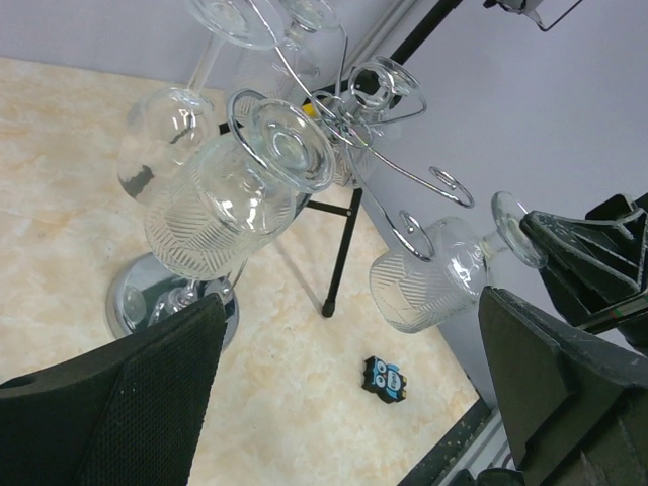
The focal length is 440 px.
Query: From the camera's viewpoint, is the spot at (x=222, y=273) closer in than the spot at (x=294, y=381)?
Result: yes
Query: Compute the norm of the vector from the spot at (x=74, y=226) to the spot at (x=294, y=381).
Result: 31.4 cm
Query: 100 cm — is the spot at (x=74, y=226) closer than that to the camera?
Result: yes
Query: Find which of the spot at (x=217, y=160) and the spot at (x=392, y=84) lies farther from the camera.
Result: the spot at (x=392, y=84)
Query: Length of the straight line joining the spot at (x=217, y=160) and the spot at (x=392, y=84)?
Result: 21.3 cm
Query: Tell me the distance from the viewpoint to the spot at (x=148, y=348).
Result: 9.7 cm
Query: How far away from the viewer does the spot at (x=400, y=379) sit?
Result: 64.9 cm
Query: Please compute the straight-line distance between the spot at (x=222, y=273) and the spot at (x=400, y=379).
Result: 45.7 cm
